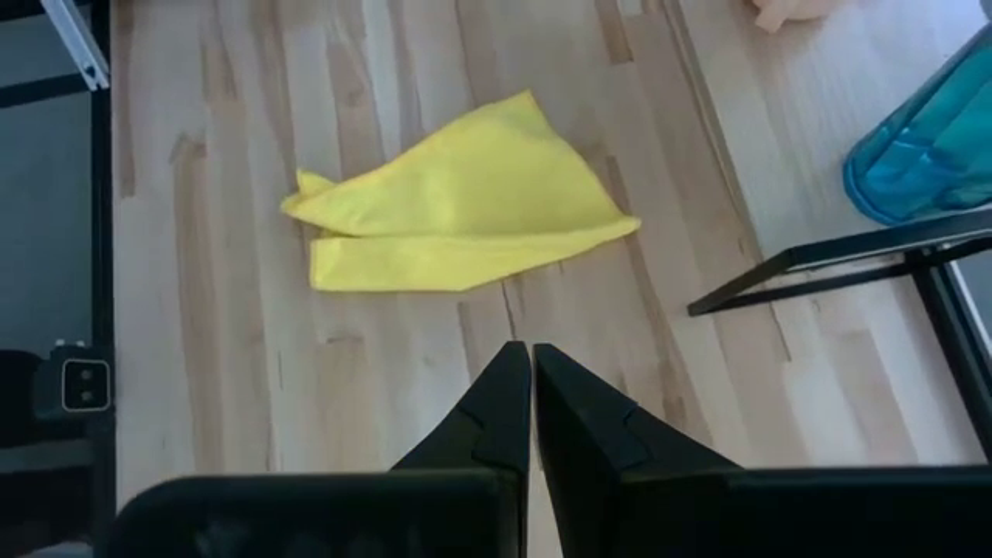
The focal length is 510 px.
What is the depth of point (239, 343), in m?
0.456
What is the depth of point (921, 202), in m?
0.279
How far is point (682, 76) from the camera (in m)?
0.503
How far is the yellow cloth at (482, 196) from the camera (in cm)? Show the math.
Actual span ≈ 26.2 cm
Edges: (310, 257), (583, 161)
Span in the image = sqrt((583 - 310)^2 + (257 - 161)^2) = 289 px
Distance = focal length * actual span / span in the image = 510 * 26.2 / 289 = 46.2 cm
